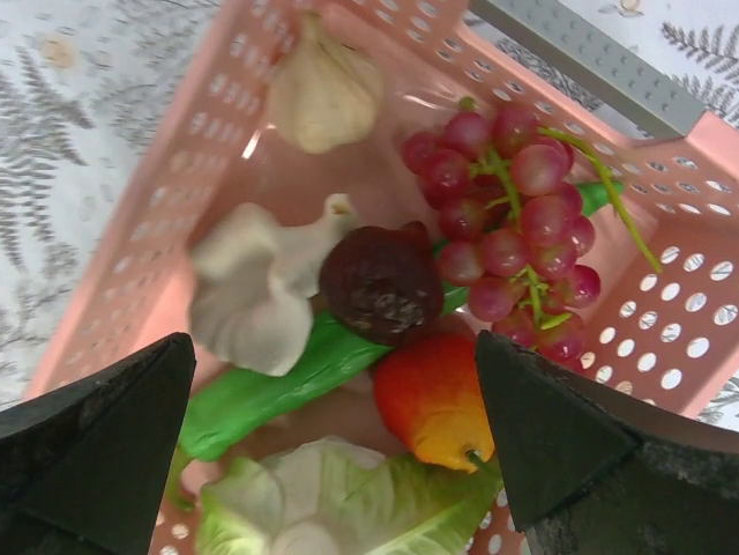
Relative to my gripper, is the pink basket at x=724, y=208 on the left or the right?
I'm going with right.
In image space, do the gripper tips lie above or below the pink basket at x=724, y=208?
In the photo, the gripper tips are below the pink basket at x=724, y=208.
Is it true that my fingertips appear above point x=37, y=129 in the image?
No.
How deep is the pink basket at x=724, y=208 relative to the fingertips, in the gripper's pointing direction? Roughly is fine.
Around 0.06 meters forward.
